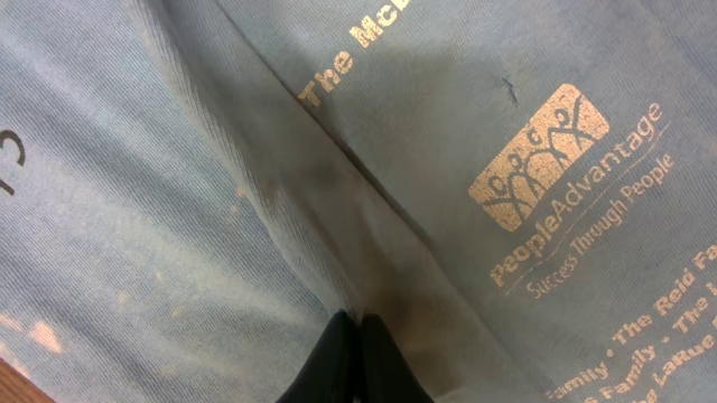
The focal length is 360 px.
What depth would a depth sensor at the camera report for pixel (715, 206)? The camera is 101 millimetres from pixel (715, 206).
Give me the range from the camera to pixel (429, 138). 102 millimetres from the camera.
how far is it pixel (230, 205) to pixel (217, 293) Around 28 millimetres, point to point.
